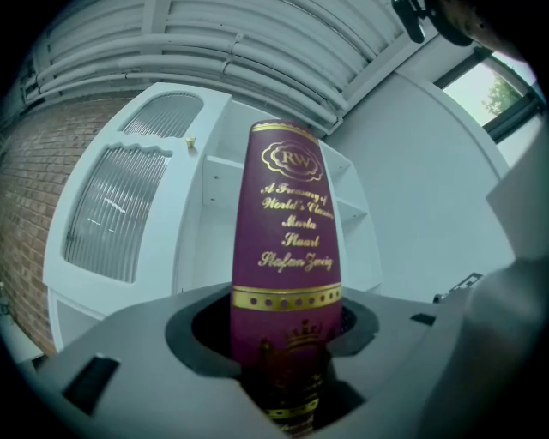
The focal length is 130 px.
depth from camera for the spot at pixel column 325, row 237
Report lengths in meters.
0.068 m from the camera.
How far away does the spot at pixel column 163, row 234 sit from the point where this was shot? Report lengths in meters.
Roughly 0.157 m from the viewpoint.
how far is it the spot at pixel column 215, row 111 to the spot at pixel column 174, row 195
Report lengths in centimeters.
Around 27.8 cm, point to point.
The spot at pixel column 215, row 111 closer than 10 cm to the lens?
No.
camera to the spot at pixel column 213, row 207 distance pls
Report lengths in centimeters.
Approximately 44.9 cm.
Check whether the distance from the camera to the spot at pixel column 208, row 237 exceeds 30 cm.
Yes.
